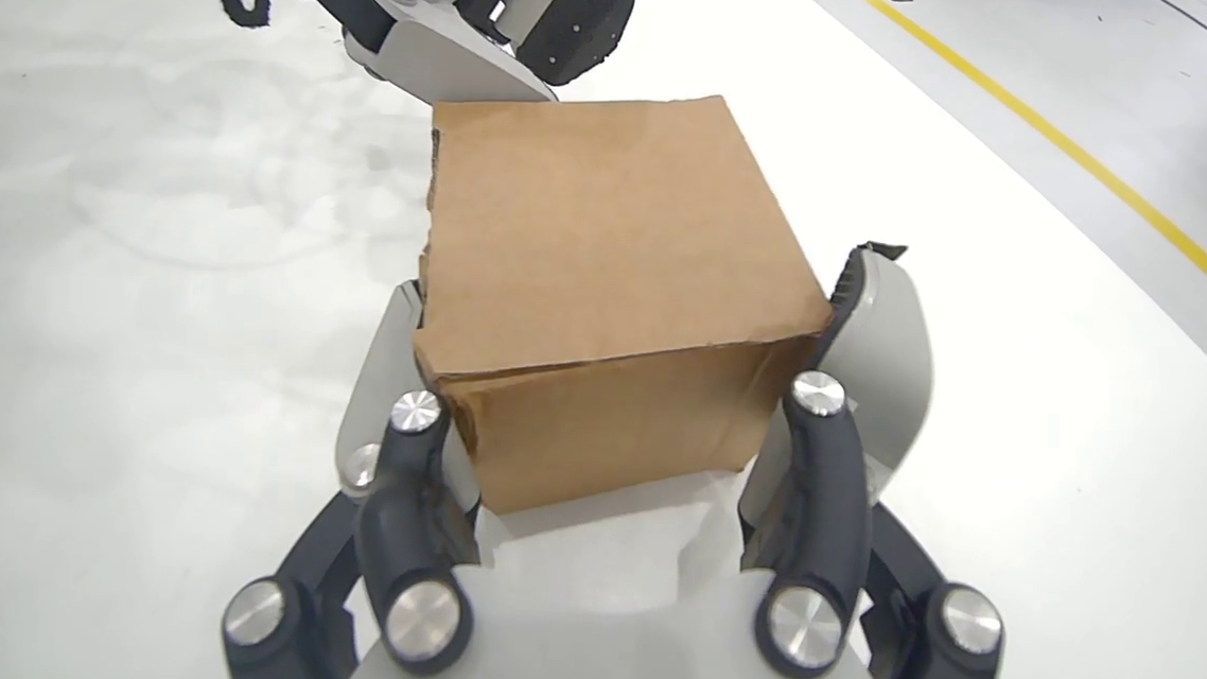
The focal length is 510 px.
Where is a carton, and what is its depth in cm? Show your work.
Pixel: (597, 236)
Edges: (423, 307), (822, 296)
Span in the image = √((822 − 423)² + (307 − 296)²) = 399 px
Real span ≈ 8.1 cm
Depth = focal length × real span ÷ span in the image = 510 × 8.1 ÷ 399 = 10.4 cm
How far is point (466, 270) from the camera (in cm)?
10.2
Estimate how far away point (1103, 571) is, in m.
0.14
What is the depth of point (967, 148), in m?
0.28
